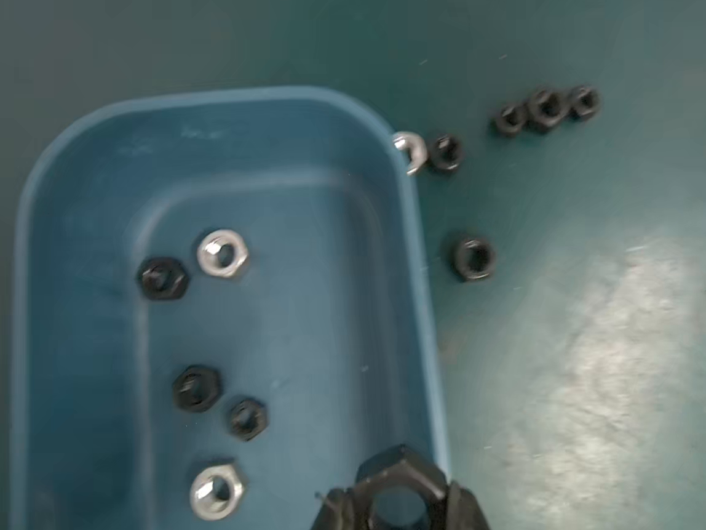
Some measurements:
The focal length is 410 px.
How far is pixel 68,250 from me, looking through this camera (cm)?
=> 20.3
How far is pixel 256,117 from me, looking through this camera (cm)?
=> 20.3
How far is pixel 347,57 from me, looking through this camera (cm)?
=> 25.7
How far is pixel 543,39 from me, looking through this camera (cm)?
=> 25.3
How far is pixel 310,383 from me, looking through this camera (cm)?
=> 22.6
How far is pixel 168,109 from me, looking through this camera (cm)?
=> 19.6
